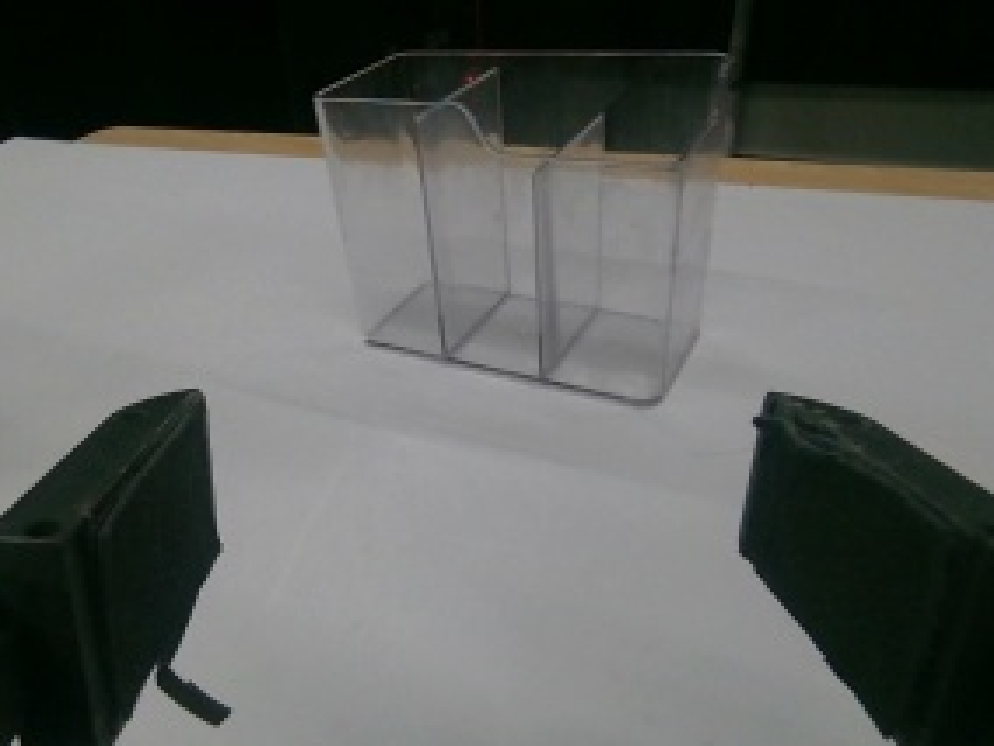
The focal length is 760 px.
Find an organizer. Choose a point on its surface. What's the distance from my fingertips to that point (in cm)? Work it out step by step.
Where the fingertips would meet: pixel (478, 464), depth ≈ 11.2 cm
Organizer: pixel (519, 162), depth ≈ 23.2 cm
Ahead = object depth - fingertip depth = 23.2 - 11.2 = 12.0 cm
Right of the fingertips ≈ 2.2 cm
Down from the fingertips ≈ -8.5 cm
Straight-line distance = sqrt(ahead^2 + right^2 + down^2) = sqrt(12.0^2 + 2.2^2 + (-8.5)^2) = 14.9 cm
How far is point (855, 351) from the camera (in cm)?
27.5
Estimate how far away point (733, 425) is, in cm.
25.1
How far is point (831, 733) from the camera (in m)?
0.17
